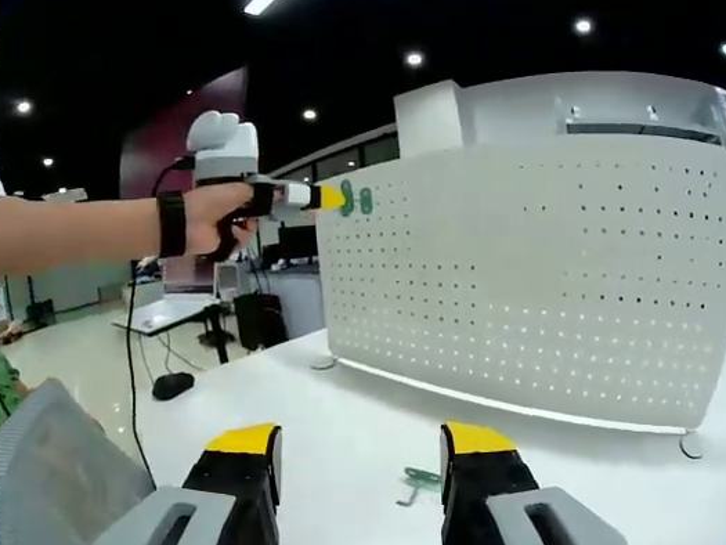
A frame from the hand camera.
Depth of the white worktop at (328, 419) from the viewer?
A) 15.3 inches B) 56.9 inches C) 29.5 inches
A
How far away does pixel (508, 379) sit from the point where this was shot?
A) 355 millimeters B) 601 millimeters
A
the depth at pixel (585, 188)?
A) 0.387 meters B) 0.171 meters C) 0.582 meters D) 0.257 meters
D
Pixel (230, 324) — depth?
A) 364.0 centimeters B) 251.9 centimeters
A
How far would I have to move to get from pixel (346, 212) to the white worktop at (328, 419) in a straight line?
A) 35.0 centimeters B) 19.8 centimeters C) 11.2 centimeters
A
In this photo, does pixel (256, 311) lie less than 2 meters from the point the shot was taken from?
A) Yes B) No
B
